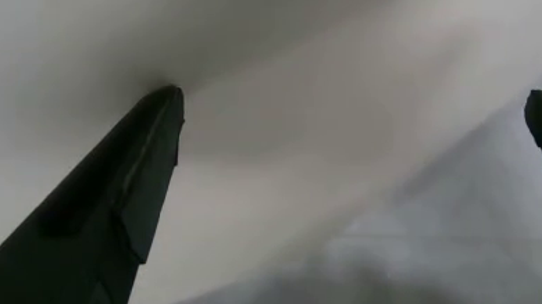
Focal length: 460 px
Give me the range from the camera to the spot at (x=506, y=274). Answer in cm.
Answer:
I'd say 57.8 cm.
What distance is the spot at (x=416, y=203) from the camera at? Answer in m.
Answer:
About 0.649 m.
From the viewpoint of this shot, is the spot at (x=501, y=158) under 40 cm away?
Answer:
No.
